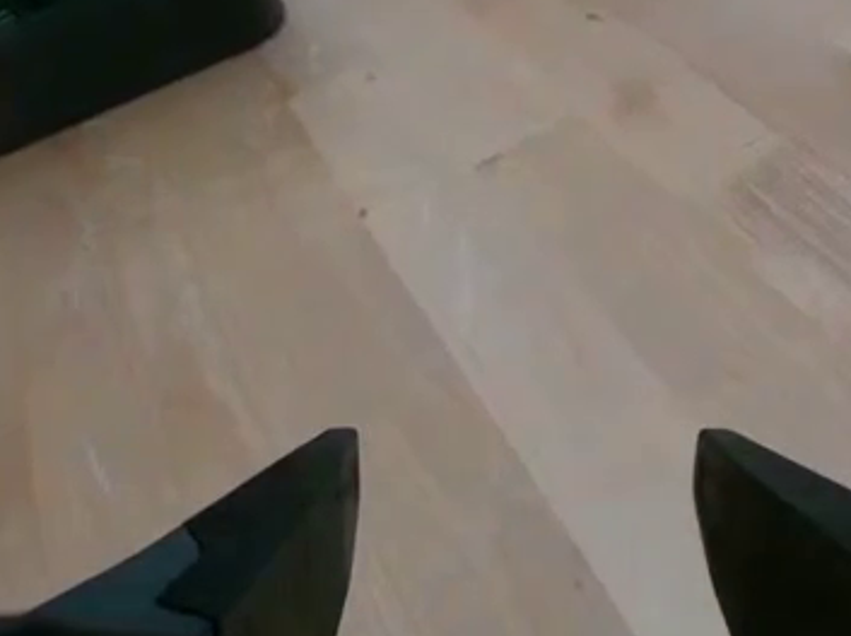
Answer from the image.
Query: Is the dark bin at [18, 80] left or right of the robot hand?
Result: Left
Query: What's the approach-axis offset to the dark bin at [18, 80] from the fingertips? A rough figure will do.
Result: About 28 cm
